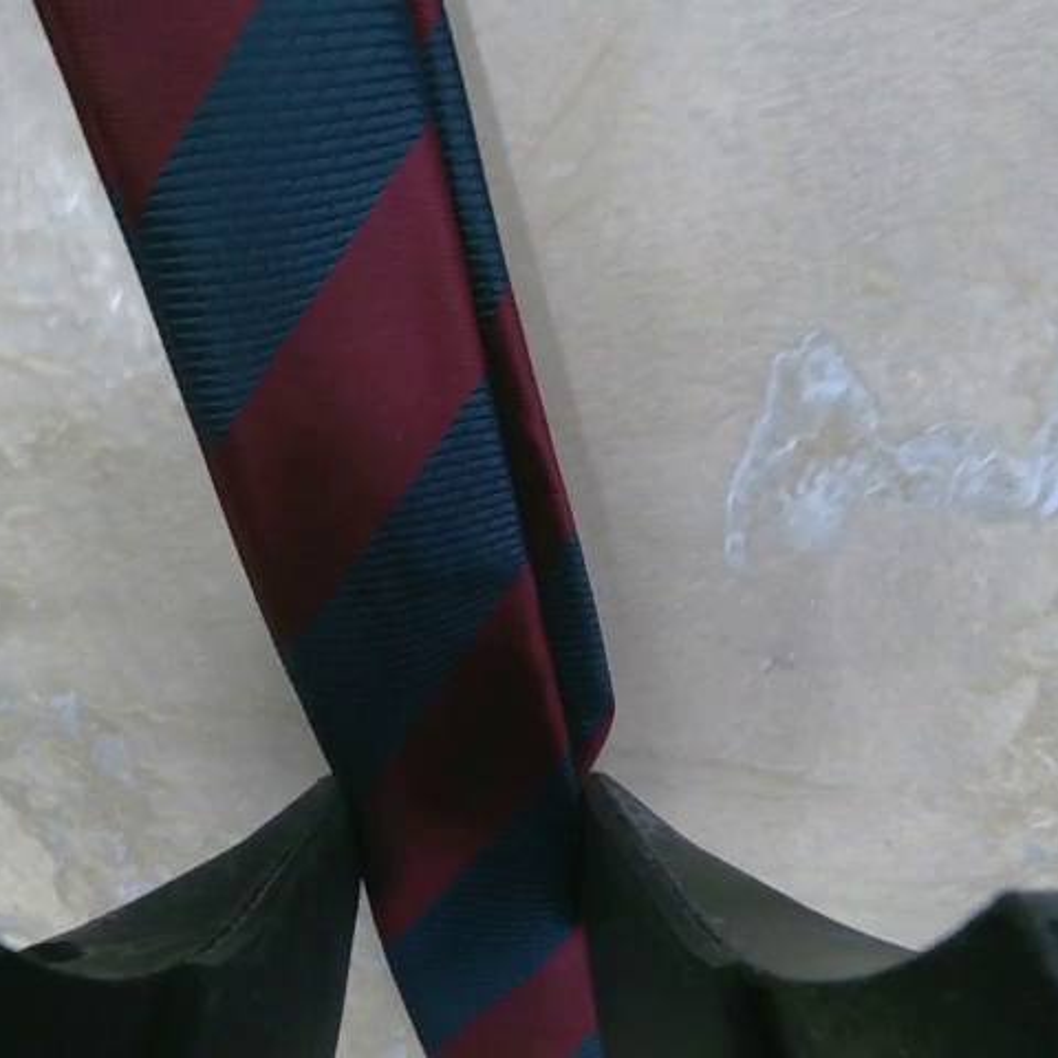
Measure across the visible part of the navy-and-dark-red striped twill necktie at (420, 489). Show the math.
Actual span ≈ 4.2 cm
Edge pixels: (244, 555), (550, 442)
Span in pixels = sqrt((550 - 244)^2 + (555 - 442)^2) = 326 px
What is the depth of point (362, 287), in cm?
11.1
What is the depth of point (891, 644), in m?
0.14
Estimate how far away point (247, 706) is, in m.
0.14
